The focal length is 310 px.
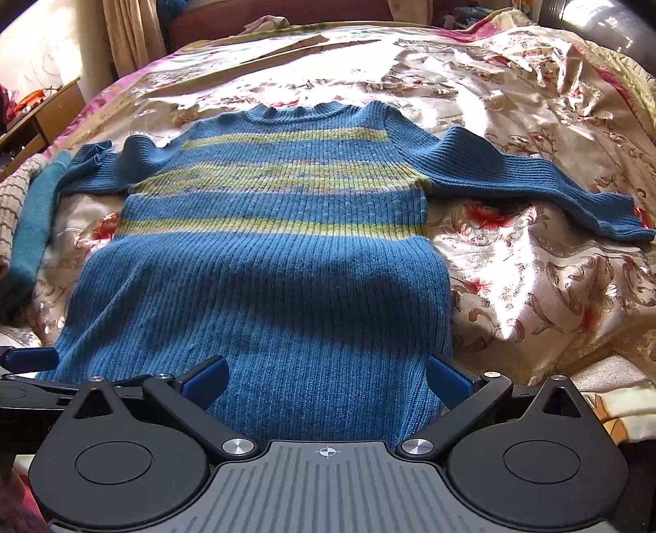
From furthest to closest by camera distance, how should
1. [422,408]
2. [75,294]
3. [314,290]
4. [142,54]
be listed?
[142,54] → [75,294] → [314,290] → [422,408]

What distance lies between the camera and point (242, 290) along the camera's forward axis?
0.203 meters

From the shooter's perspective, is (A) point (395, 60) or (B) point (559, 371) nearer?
(B) point (559, 371)

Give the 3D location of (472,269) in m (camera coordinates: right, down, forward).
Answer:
(0.109, -0.010, 0.215)

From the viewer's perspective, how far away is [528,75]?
0.503 meters

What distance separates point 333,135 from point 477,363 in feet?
0.963

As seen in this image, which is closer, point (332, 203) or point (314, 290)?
point (314, 290)

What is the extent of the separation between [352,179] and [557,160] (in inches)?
12.33

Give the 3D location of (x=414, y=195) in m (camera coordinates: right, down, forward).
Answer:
(0.075, -0.078, 0.255)

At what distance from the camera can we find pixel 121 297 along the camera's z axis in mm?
212

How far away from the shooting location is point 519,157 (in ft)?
0.911

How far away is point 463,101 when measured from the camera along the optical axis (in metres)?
0.377

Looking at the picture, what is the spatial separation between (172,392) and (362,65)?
0.675 meters

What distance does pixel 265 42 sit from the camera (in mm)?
850

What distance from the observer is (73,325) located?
0.694ft

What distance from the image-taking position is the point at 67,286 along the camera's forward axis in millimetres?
240

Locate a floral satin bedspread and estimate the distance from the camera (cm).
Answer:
[533, 287], 17.3 cm

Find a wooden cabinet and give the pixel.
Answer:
[41, 110]
